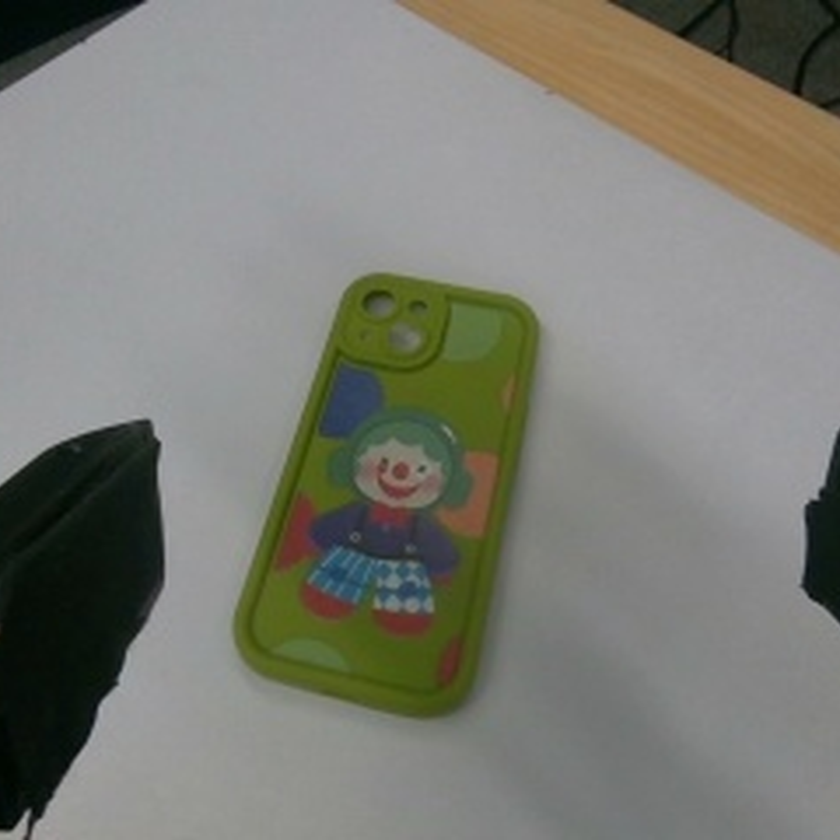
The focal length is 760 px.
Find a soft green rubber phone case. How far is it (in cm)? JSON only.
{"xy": [362, 621], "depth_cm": 23.2}
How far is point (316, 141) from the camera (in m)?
0.343
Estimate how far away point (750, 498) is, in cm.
25.7
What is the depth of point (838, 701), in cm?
22.6
